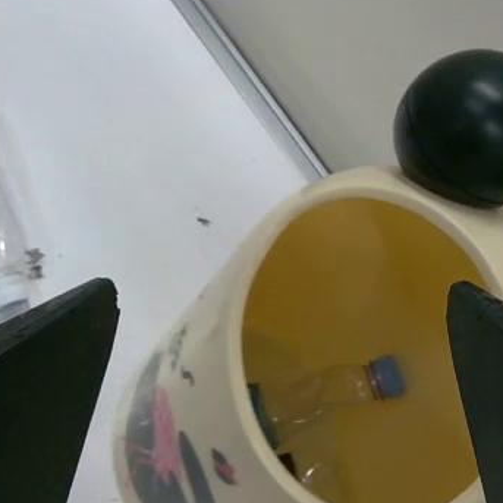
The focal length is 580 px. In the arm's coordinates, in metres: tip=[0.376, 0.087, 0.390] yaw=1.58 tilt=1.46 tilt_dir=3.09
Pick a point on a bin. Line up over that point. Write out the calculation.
Bin: at (166, 379)
Going straight down, the gripper lands at: (69, 485)
Offset right in the picture ≈ 0.028 m
Offset up in the picture ≈ 0.044 m
Picture right, in the arm's axes = (cos(yaw), sin(yaw)) = (cos(1.58), sin(1.58)) = (-0.009, 1.000)
Picture up, in the arm's axes = (-sin(yaw), cos(yaw)) = (-1.000, -0.009)
Move = offset right · picture right + offset up · picture up = 0.028 · (-0.009, 1.000) + 0.044 · (-1.000, -0.009) = (-0.044, 0.028) m
Target = tip + move = (0.376, 0.087) + (-0.044, 0.028) = (0.332, 0.115) m
Length of the move = √((-0.044)² + 0.028²) = 0.052 m
Lined up before the move (within 0.02 m)? 0.052 ≥ 0.02, so no
